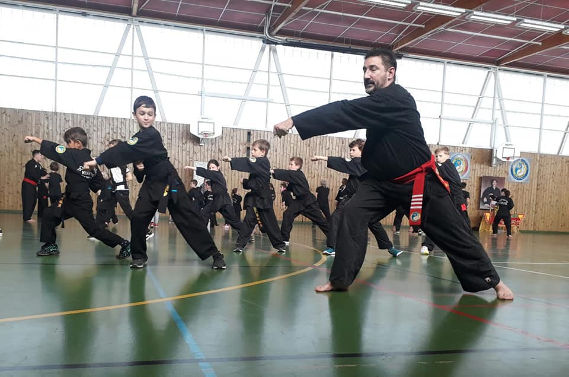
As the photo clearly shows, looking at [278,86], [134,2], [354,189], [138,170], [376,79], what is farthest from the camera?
[278,86]

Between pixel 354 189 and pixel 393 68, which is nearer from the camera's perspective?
pixel 393 68

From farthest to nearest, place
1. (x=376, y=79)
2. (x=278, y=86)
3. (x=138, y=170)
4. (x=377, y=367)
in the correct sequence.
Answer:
(x=278, y=86) → (x=138, y=170) → (x=376, y=79) → (x=377, y=367)

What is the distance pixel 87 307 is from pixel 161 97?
14.2m

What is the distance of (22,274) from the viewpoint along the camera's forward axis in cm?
405

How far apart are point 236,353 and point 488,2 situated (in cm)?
1401

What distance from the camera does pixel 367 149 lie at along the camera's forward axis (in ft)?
11.9

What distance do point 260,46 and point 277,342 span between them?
1591cm

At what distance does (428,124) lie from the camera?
18.8 meters

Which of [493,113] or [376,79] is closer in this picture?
[376,79]

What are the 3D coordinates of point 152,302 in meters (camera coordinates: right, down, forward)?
(-0.90, 0.78, 3.19)

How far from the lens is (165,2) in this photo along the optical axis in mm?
14898

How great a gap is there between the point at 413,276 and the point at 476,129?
16.3 meters

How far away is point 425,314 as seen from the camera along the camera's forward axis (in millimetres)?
3148

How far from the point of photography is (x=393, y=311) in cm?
319

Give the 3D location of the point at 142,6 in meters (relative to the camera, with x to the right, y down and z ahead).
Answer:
(-4.59, -5.87, 15.02)

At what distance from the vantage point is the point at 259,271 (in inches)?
188

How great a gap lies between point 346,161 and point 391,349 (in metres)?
3.40

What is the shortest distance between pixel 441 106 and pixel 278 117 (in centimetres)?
671

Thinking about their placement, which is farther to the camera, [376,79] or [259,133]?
[259,133]

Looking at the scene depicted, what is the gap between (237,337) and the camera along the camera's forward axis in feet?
8.05

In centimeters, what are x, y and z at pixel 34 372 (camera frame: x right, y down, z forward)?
(-101, 74, 187)

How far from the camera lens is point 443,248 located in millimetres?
3672
